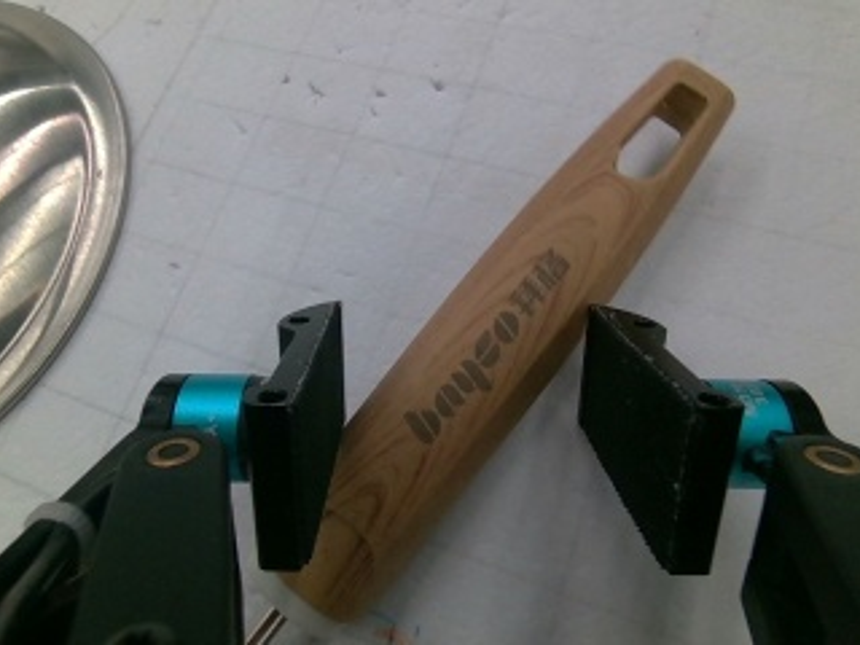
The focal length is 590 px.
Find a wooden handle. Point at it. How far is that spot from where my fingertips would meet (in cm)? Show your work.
Where the fingertips would meet: pixel (458, 361), depth ≈ 11.4 cm
Wooden handle: pixel (468, 374), depth ≈ 10.1 cm
Forward = object depth − fingertip depth = 10.1 − 11.4 = -1.3 cm
Right of the fingertips ≈ 0.1 cm
Down from the fingertips ≈ 0.2 cm
Distance = √(forward² + right² + down²) = √((-1.3)² + 0.1² + 0.2²) = 1.3 cm
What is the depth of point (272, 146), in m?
0.144
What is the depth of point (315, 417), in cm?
7.8
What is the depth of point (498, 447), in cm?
10.6
